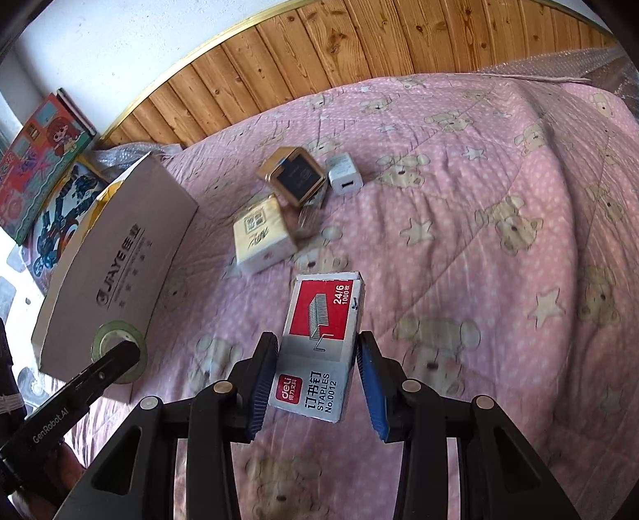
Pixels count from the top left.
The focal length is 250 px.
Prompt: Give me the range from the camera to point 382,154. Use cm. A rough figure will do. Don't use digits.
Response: Twenty-seven centimetres.

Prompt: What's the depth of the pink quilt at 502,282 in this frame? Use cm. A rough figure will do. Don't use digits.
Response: Fourteen centimetres.

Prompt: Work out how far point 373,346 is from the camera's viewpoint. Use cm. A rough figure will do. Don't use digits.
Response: Ten centimetres.

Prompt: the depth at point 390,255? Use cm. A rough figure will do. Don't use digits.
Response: Nineteen centimetres.

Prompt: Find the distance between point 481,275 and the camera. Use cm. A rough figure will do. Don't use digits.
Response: Fifteen centimetres.

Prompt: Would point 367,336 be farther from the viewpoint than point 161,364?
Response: No.

